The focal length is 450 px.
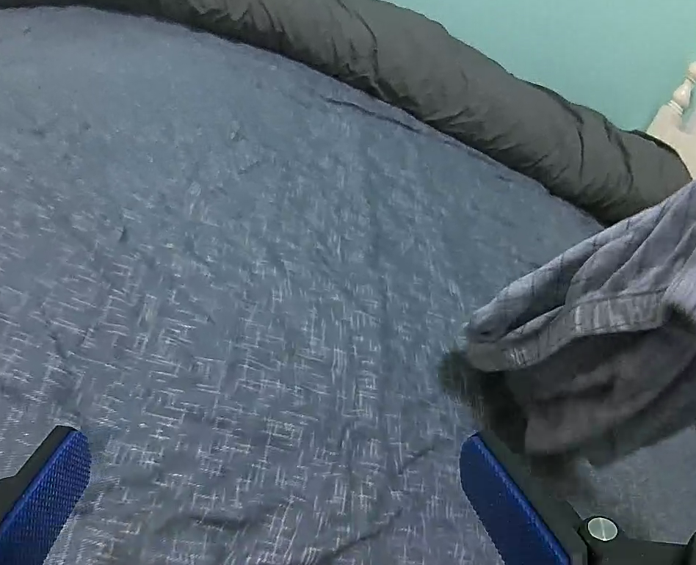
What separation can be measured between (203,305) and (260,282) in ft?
0.178

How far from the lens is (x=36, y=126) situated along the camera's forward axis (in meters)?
0.343

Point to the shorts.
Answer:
[662,296]

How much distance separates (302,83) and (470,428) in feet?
1.953

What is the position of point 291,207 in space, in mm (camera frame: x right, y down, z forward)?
(-52, -71, 429)

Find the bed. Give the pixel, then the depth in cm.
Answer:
(141,252), 30.0 cm

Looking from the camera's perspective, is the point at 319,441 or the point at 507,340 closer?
the point at 319,441

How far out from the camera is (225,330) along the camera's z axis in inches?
11.41

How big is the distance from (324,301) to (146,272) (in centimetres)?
13.6

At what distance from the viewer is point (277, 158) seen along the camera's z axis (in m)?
0.484

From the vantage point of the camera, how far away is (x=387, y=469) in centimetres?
27.6

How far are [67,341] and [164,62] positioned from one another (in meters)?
0.483

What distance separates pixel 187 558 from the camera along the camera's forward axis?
0.600 ft

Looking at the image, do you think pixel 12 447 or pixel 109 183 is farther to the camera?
pixel 109 183

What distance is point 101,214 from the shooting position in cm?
30.5

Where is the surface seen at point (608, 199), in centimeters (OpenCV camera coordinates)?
(59.3, -18.7, 90.4)

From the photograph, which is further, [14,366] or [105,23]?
[105,23]

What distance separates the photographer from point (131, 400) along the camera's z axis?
0.738 ft

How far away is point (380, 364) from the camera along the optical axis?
1.101ft
